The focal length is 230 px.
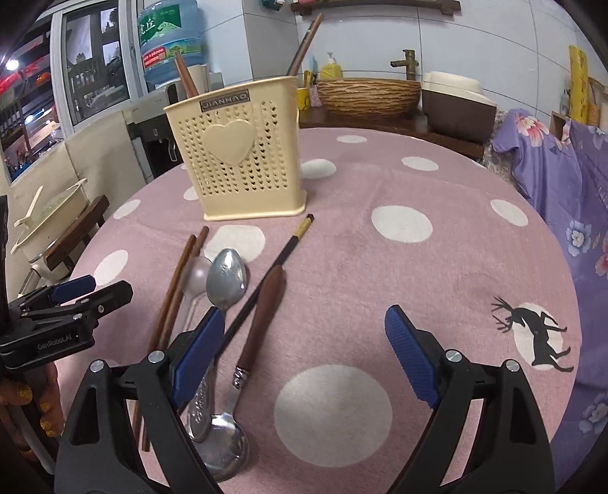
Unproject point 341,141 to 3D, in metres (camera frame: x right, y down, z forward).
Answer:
(0.081, -0.229, 0.477)

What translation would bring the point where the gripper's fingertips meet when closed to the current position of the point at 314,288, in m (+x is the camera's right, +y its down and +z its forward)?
(0.006, -0.002, 0.057)

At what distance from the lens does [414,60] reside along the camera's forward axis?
646mm

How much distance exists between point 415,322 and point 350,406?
7.7cm

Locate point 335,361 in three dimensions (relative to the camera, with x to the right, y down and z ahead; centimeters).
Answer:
(2.0, 7.6, 13.8)

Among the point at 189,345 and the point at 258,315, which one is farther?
the point at 258,315

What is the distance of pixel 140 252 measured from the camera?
9.91 inches

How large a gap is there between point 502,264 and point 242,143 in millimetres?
293

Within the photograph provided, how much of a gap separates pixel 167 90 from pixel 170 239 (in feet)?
2.141

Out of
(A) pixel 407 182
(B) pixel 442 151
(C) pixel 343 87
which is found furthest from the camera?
(C) pixel 343 87

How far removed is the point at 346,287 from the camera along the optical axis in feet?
0.601

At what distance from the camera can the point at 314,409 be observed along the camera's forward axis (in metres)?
0.115

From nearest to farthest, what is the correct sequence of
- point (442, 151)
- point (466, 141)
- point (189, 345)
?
point (189, 345) < point (442, 151) < point (466, 141)

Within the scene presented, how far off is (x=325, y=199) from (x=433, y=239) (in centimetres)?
14.0

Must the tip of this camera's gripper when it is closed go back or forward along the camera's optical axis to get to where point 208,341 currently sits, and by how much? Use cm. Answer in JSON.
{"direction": "back", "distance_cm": 4.0}

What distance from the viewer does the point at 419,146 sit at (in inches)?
17.34

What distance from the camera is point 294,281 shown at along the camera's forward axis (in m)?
0.195

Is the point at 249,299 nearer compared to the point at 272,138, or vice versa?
the point at 249,299

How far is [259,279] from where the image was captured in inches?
7.86

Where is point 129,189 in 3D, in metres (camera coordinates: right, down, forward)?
(-0.789, -0.253, 0.811)

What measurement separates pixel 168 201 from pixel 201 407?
13.58 inches

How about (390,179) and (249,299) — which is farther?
(390,179)

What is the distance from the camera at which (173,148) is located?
2.450 feet

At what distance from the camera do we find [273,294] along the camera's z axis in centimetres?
17.6

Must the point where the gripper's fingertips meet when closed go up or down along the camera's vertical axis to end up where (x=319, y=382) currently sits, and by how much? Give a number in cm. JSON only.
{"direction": "down", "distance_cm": 4.9}

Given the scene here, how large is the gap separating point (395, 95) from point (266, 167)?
0.585 meters

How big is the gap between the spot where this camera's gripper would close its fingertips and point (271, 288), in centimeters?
5.7
